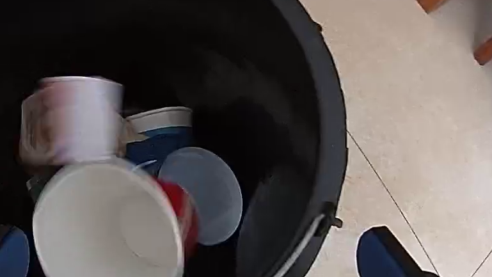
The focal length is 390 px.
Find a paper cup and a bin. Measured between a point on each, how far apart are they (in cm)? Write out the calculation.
Paper cup: at (199, 171), depth ≈ 26.3 cm
Bin: at (153, 4), depth ≈ 26.5 cm
Offset in the image plane ≈ 11.9 cm
Depth offset = 26.5 - 26.3 = 0.2 cm
Straight-line distance = sqrt(offset in the image plane^2 + depth offset^2) = sqrt(11.9^2 + 0.2^2) = 11.9 cm
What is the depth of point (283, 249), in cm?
15.6
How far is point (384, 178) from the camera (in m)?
0.420
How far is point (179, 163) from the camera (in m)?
0.257
